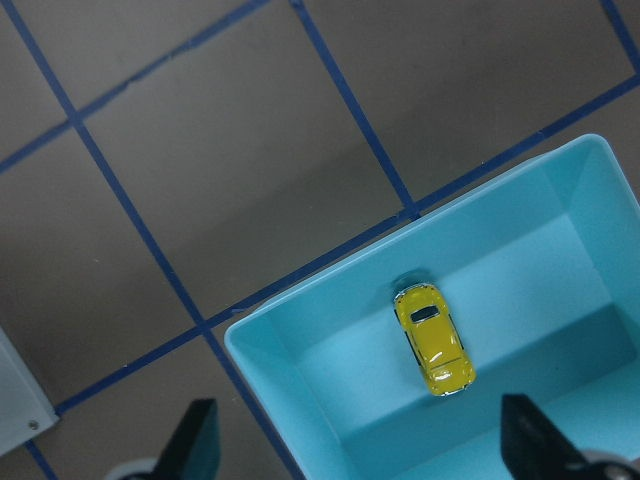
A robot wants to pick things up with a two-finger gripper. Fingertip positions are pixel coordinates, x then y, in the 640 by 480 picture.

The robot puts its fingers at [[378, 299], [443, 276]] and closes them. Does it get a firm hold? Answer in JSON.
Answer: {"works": false, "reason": "slips"}

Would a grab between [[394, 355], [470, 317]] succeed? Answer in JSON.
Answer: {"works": true}

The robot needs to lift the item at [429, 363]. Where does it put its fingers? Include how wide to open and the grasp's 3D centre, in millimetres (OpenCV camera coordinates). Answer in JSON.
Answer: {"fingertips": [[401, 350], [464, 323]], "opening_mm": 65, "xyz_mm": [101, 96, 441]}

